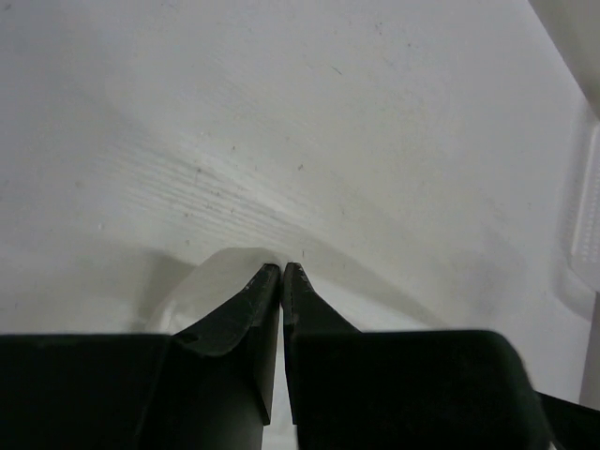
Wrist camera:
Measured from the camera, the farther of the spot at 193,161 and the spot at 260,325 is the spot at 193,161.
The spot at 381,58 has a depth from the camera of 31.8 cm.
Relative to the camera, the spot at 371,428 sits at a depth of 2.9 cm.
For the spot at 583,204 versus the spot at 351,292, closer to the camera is the spot at 351,292.
